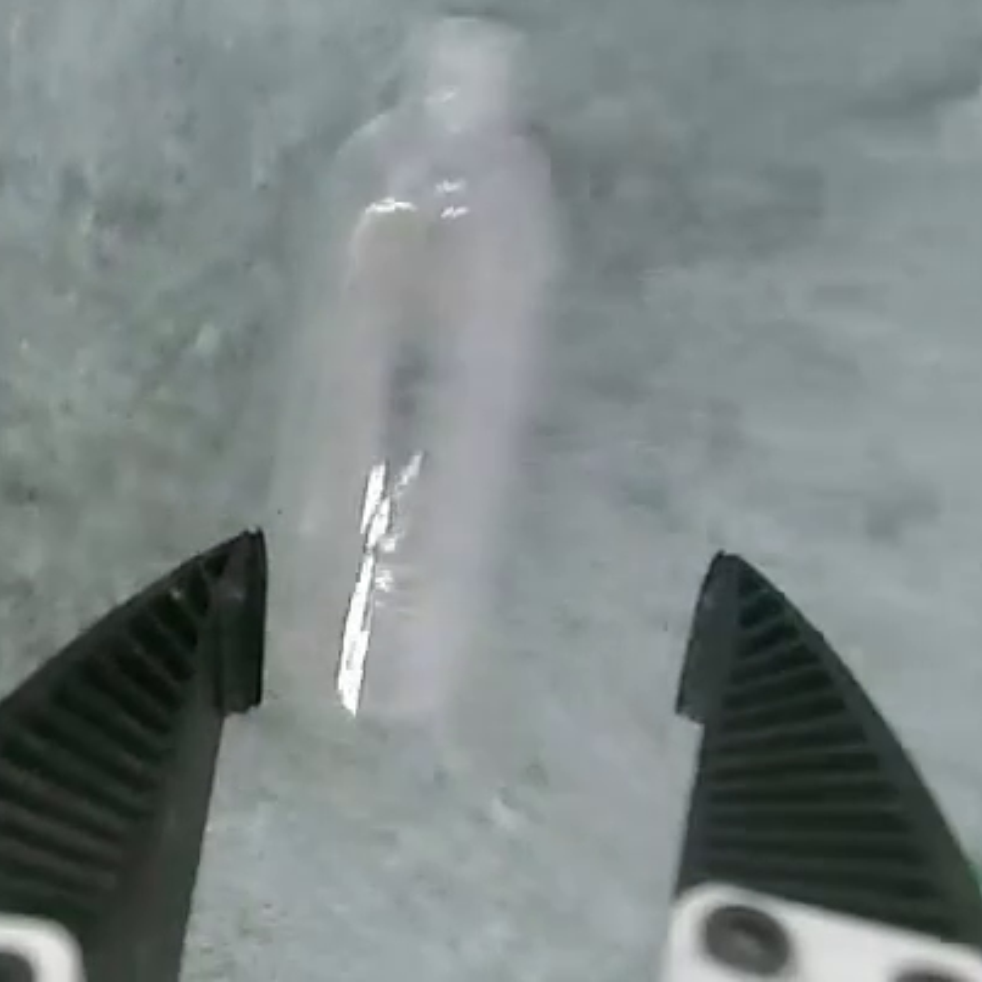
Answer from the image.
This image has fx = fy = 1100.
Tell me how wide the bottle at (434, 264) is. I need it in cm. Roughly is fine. 5 cm
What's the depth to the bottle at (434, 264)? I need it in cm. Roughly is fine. 21 cm
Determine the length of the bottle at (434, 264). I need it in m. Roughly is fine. 0.13 m
